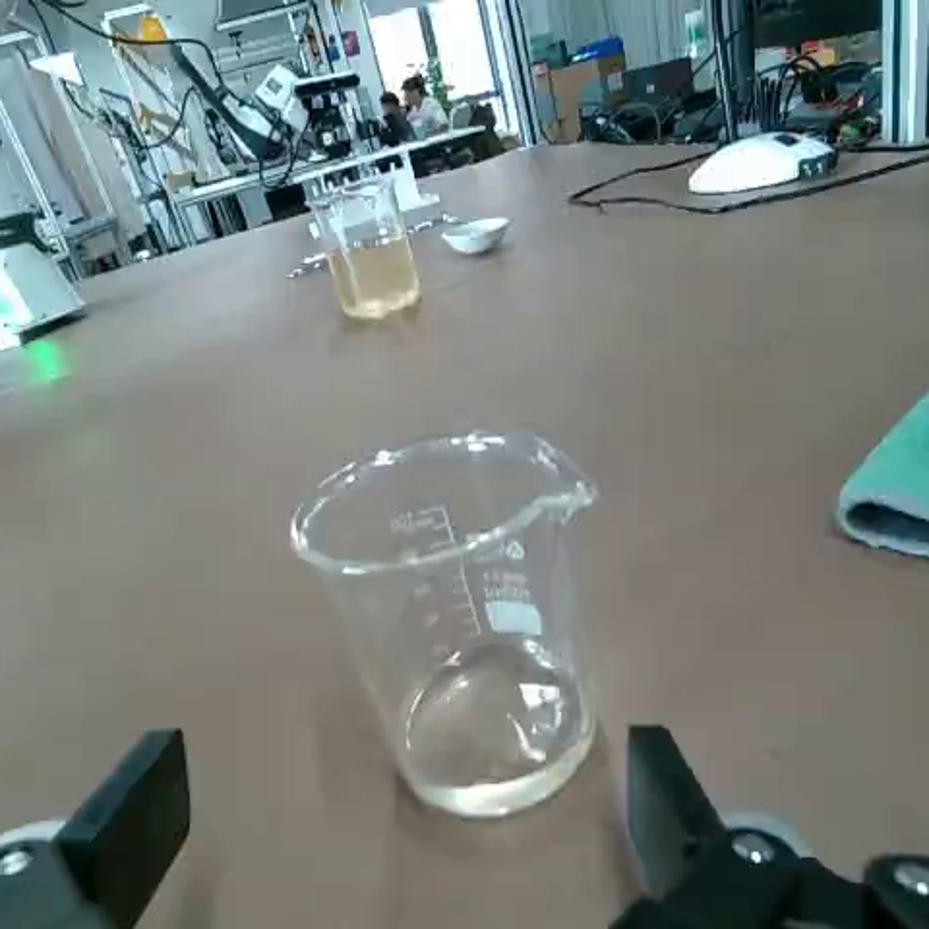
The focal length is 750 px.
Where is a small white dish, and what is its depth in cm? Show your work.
Pixel: (477, 237)
Edge pixels: (449, 243), (505, 232)
Size in pixels = sqrt((505 - 449)^2 + (243 - 232)^2) = 57 px
Actual size ≈ 5.8 cm
Distance = focal length * actual size / size in pixels = 750 * 5.8 / 57 = 76.3 cm
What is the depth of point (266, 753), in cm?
20.5
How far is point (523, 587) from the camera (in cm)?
15.1
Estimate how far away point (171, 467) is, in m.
0.430
